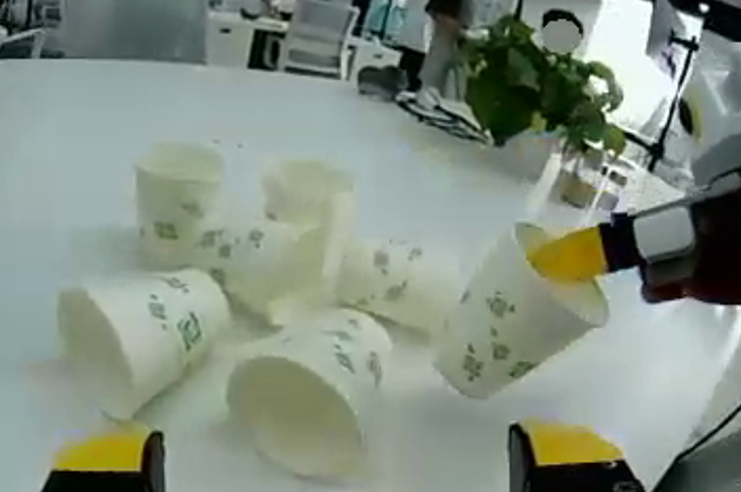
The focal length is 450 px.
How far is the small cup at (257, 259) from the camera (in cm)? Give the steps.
Real size ≈ 6.2 cm
Endpoints: (257, 221), (257, 314)
Apparent size = 314 - 221 = 93 px
Distance = focal length · real size / apparent size = 450 · 6.2 / 93 = 30.0 cm
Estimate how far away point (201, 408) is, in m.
0.234
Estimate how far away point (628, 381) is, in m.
0.337
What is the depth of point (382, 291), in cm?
31.7
